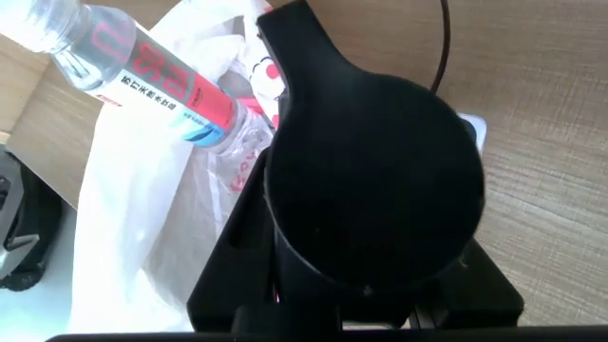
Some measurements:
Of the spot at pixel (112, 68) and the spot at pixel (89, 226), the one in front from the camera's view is the spot at pixel (112, 68).
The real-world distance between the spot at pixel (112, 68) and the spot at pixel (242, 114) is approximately 4.9 inches.
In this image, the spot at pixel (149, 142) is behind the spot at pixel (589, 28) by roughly 3.8 inches.
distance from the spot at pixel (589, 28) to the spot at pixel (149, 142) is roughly 15.5 inches
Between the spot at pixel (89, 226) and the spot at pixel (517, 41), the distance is 16.5 inches.
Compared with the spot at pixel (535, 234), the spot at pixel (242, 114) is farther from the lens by 3.8 inches.
